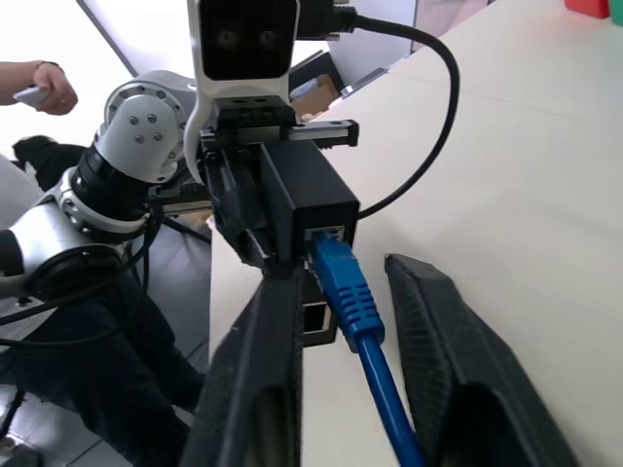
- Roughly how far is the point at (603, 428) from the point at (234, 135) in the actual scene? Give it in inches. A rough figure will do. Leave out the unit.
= 8
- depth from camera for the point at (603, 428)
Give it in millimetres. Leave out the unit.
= 168
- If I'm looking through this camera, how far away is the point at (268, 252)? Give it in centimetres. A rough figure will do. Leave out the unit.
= 13
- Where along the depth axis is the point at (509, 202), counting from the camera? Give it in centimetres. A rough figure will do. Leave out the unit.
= 29
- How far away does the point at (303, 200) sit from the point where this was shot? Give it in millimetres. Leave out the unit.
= 115
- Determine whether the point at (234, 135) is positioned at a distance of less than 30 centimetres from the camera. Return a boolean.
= True
